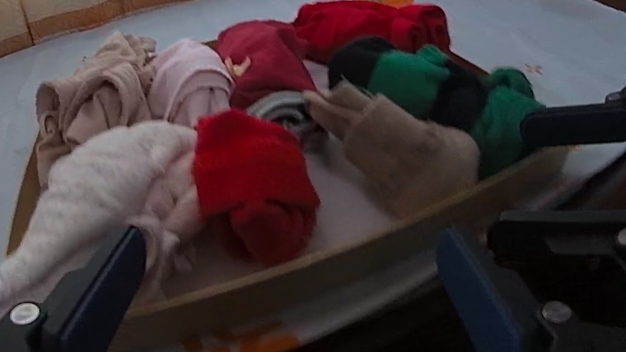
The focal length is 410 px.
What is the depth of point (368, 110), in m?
0.18
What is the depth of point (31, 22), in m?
0.52
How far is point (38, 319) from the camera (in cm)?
6.4
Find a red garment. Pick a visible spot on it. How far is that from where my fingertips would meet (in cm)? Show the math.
Where the fingertips would meet: at (289, 224), depth ≈ 13.1 cm
Red garment: at (251, 173), depth ≈ 16.8 cm
Forward = object depth − fingertip depth = 16.8 − 13.1 = 3.7 cm
Right of the fingertips ≈ -1.6 cm
Down from the fingertips ≈ -1.2 cm
Distance = √(forward² + right² + down²) = √(3.7² + (-1.6)² + (-1.2)²) = 4.2 cm
